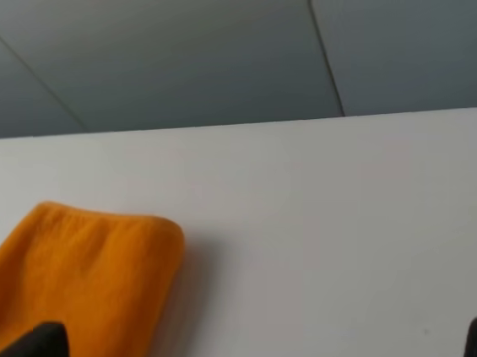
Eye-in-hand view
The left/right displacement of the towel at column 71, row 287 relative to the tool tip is 0.142 m left.
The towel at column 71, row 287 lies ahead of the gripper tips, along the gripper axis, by 0.273 m.
